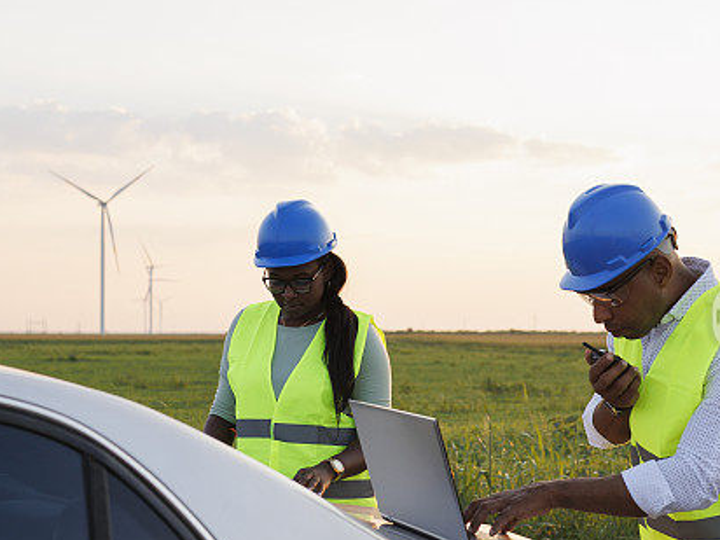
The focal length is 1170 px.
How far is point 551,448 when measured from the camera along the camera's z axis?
317 inches

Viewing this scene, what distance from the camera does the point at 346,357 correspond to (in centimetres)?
407

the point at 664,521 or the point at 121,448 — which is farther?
the point at 664,521

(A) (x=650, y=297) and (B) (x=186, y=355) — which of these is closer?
(A) (x=650, y=297)

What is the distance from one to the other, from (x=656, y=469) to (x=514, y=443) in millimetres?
5882

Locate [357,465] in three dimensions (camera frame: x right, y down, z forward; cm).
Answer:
(-1, 68, 405)

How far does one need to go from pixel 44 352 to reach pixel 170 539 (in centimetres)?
6841

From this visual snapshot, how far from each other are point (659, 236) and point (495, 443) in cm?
573

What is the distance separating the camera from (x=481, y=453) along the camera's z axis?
8.06 m

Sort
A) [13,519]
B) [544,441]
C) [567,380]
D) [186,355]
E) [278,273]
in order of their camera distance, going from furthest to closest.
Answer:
[186,355], [567,380], [544,441], [278,273], [13,519]

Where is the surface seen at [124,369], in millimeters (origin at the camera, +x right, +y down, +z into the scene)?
(-10379, 4427, 51940)

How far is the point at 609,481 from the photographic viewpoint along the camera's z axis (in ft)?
9.28

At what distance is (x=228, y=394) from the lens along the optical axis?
4.43 meters

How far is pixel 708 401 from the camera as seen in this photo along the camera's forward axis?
2.80 m

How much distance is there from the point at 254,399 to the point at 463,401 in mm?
31489

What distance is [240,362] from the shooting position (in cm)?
423

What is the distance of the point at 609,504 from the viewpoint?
9.17 feet

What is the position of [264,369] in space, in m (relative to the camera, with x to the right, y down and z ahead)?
(-0.34, 0.35, 4.14)

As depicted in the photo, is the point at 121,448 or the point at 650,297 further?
the point at 650,297

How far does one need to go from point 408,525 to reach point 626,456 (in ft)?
19.4

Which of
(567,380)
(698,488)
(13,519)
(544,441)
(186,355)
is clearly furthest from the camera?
(186,355)

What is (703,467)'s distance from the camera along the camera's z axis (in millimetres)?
2742

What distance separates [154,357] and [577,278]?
61.4 m
